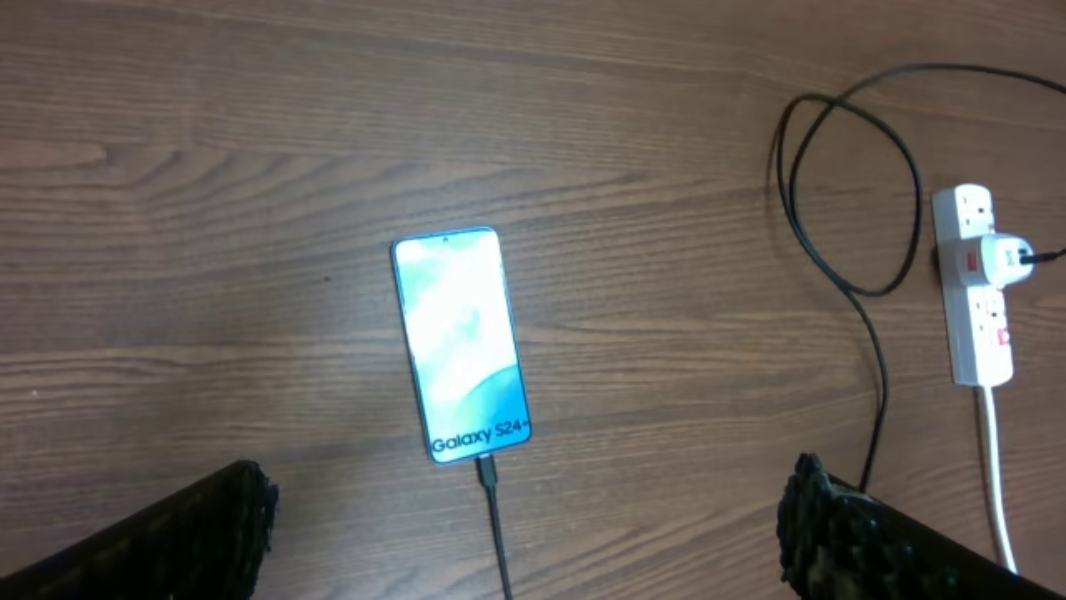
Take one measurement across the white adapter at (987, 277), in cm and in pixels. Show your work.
Real span ≈ 20.4 cm
Edge pixels: (977, 186), (1000, 383)
Span in pixels = √((1000 - 977)² + (383 - 186)²) = 198 px
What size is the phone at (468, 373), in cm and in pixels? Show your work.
Real span ≈ 15.7 cm
Edge pixels: (442, 233), (483, 454)
Span in pixels = √((483 - 442)² + (454 - 233)²) = 225 px
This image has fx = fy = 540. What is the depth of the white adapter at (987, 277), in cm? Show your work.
Distance from the camera = focal length × real span / span in pixels = 540 × 20.4 / 198 = 55.6 cm
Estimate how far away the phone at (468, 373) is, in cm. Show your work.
Distance from the camera = focal length × real span / span in pixels = 540 × 15.7 / 225 = 37.7 cm
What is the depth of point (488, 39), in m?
0.41
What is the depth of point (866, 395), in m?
0.52
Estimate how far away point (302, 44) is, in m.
0.37
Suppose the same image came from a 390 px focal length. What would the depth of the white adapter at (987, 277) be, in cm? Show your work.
Distance from the camera = focal length × real span / span in pixels = 390 × 20.4 / 198 = 40.2 cm
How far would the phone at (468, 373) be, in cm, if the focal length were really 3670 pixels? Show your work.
Distance from the camera = focal length × real span / span in pixels = 3670 × 15.7 / 225 = 256.1 cm
